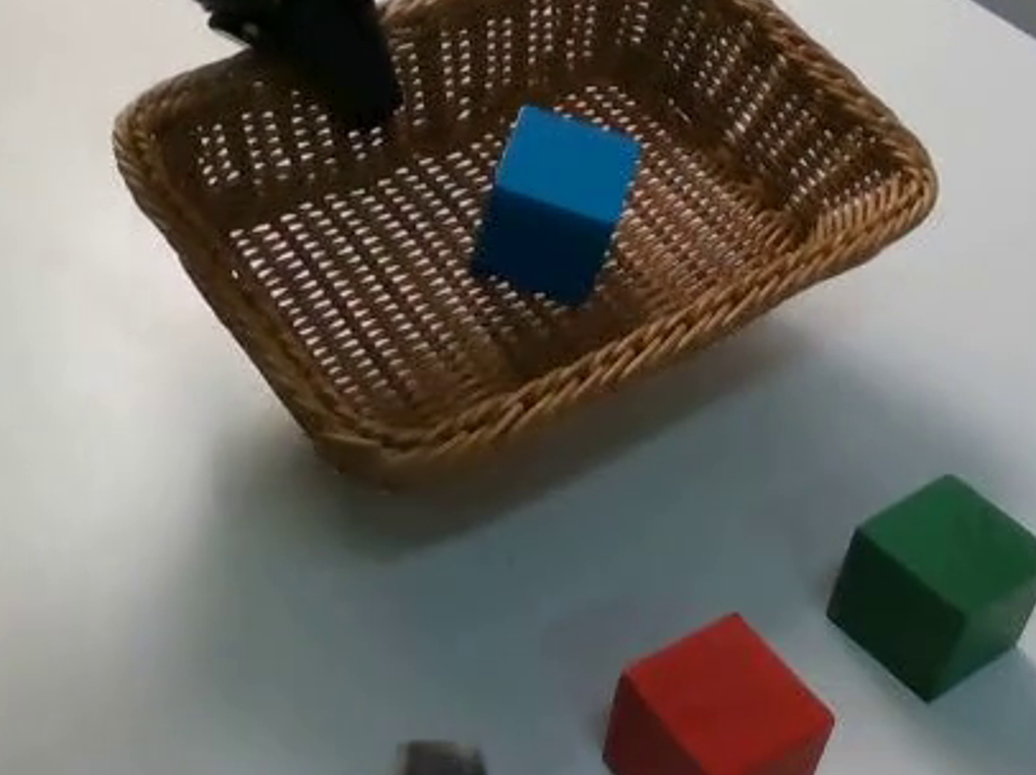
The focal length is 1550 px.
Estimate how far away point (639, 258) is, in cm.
65.2
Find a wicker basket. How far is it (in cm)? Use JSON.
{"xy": [327, 238], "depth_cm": 65.3}
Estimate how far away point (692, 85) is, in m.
0.703
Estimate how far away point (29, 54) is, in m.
0.837
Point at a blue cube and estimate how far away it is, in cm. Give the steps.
Position in the image: (565, 174)
Edge pixels: (526, 291), (583, 122)
Span in pixels = sqrt((583 - 526)**2 + (291 - 122)**2) = 178 px
True span ~ 7.1 cm
Depth = focal length * true span / span in pixels = 1550 * 7.1 / 178 = 61.8 cm
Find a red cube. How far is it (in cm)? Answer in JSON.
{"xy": [718, 735], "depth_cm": 48.3}
